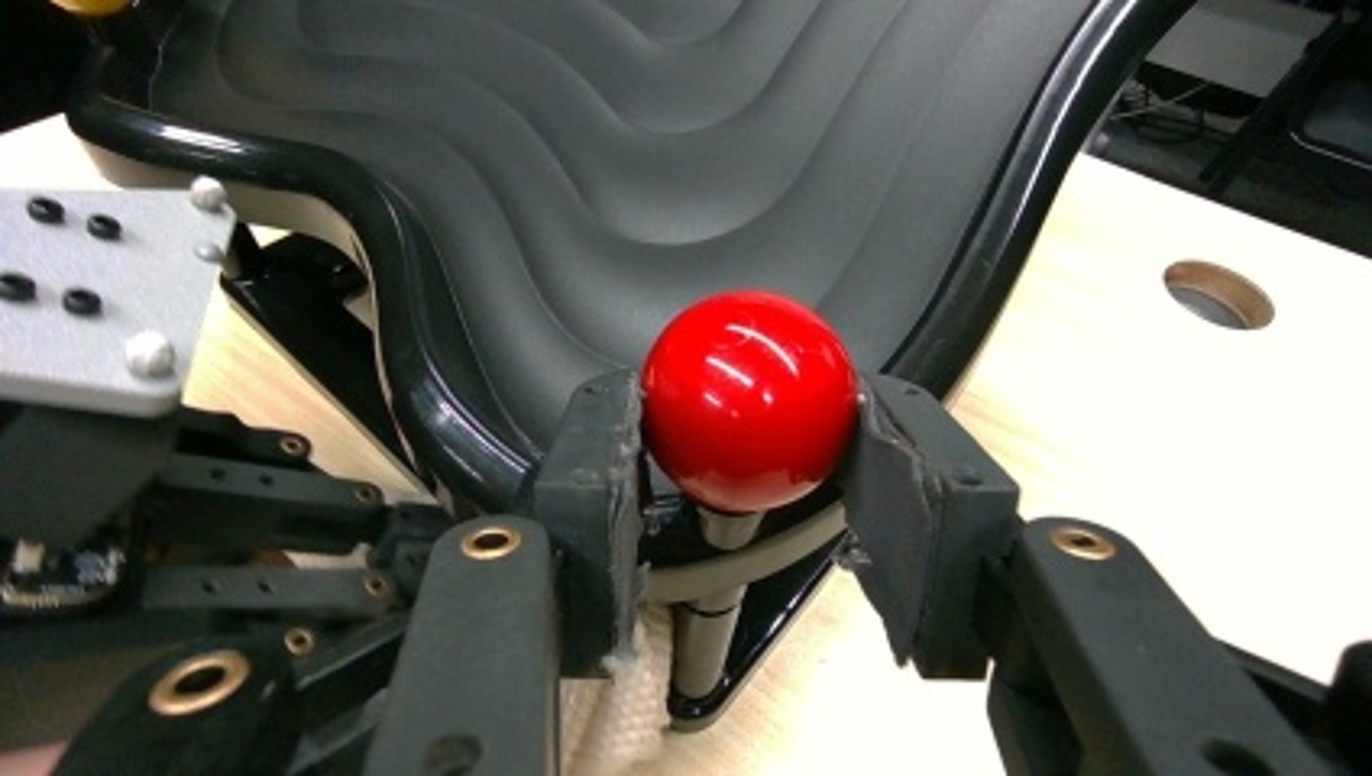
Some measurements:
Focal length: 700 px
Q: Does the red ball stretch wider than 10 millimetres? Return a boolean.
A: True
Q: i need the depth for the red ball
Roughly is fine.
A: 90 millimetres
